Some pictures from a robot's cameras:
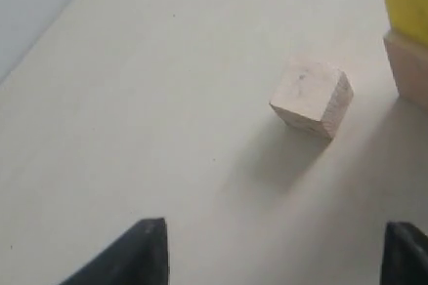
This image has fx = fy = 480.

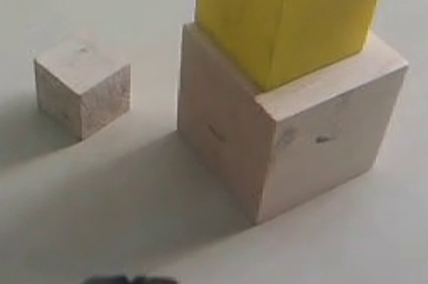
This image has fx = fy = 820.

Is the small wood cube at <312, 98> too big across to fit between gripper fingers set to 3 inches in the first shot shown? no
